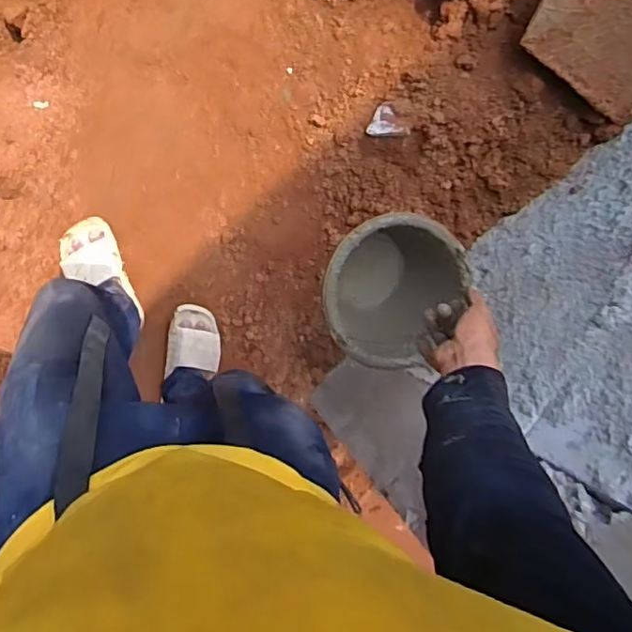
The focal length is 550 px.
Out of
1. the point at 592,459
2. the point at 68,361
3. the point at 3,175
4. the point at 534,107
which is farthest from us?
the point at 534,107

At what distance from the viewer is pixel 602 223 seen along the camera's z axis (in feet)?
3.597

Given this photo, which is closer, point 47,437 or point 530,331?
point 47,437

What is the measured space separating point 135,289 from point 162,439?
74.5 centimetres

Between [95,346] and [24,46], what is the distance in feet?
2.745

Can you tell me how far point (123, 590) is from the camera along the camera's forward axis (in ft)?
0.943

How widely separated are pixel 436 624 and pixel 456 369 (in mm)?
417

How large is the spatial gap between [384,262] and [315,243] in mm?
365

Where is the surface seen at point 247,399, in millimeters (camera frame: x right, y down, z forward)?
(-94, 97, 742)

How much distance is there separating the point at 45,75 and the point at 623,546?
4.149 ft

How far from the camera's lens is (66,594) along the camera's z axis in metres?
0.293

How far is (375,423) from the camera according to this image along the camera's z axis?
3.859ft

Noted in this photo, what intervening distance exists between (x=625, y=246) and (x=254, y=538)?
0.903m

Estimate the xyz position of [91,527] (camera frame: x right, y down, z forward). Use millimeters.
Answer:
(-143, 125, 365)

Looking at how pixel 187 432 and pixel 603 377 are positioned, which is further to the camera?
pixel 603 377

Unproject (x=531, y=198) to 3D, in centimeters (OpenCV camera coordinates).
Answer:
(53.0, -30.9, 140.7)

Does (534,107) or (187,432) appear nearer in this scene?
(187,432)

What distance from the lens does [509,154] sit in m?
1.324

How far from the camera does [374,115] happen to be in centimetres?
126.2

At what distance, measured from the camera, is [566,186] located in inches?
52.14

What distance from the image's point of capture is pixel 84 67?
110.1 cm

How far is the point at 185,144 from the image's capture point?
1.224 meters

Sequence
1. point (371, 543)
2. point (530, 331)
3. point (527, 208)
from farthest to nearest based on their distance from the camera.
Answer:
point (527, 208)
point (530, 331)
point (371, 543)
